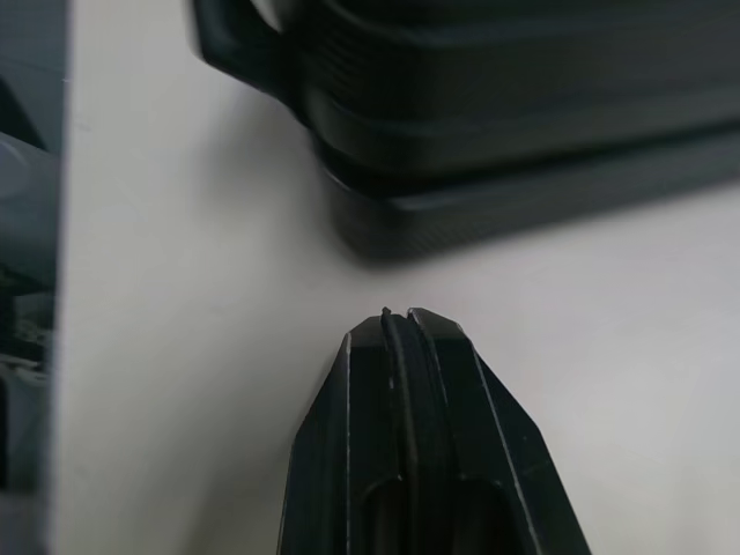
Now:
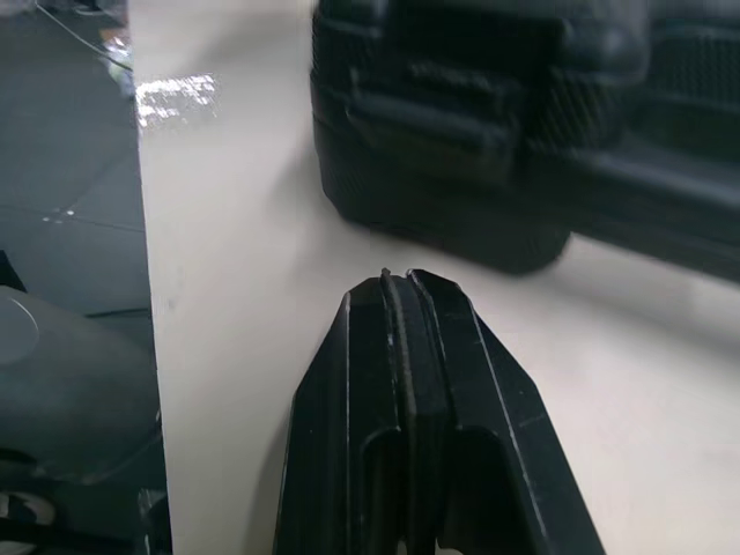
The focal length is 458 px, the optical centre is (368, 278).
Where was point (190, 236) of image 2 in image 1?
[115, 49]
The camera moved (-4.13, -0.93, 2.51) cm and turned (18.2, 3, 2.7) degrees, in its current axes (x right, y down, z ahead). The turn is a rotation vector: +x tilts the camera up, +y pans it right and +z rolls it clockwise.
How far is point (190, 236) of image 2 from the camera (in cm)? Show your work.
In image 1: (115, 49)
Lens distortion: small
With the camera's turn undone = (115, 49) rotated by (-18.2, -3, -2.7) degrees = (102, 218)
Parallax in x = 102 - 190 = -88 px
Pixels from centre = 102 - 368 = -266 px
Depth = (focal length * move right - pixels from centre * move ahead) / parallax = (458 * (-4.13) - (-266) * 2.51) / (-88) = (-1891.54 - (-667.66)) / (-88) = -1223.88 / (-88) = 13.9 cm
